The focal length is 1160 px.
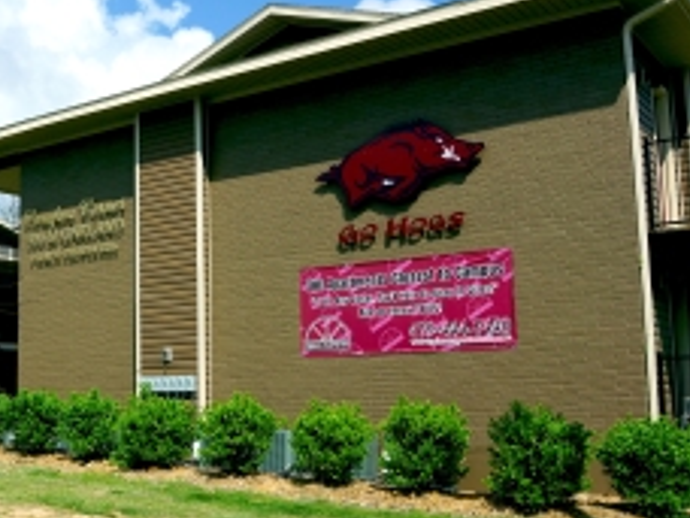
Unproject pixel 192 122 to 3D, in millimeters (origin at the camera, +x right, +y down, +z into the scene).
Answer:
(-2066, -1859, 15726)

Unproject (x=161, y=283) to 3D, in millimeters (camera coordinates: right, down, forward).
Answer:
(-2480, 335, 15713)

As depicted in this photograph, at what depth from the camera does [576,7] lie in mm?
12540

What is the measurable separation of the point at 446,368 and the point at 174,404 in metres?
3.30

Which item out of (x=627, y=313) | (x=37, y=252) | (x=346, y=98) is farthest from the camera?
(x=37, y=252)

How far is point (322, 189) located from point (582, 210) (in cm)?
330

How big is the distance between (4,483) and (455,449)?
4.58 meters

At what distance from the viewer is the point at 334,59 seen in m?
14.2

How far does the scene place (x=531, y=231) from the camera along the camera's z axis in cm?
1285

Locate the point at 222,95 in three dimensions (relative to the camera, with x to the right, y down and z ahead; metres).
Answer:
(-1.62, -2.19, 15.46)

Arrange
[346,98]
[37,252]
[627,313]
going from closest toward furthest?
1. [627,313]
2. [346,98]
3. [37,252]

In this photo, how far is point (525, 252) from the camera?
1287 cm

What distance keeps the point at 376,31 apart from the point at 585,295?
3770mm

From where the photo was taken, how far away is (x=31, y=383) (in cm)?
1755

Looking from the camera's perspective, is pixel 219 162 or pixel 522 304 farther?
pixel 219 162

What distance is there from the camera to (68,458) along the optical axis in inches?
597

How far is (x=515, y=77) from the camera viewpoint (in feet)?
43.2

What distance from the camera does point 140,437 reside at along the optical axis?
13736mm

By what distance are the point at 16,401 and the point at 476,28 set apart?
806cm

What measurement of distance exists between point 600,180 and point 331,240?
10.8 ft

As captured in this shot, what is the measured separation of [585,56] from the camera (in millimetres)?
12736

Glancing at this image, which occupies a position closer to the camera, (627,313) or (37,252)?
(627,313)
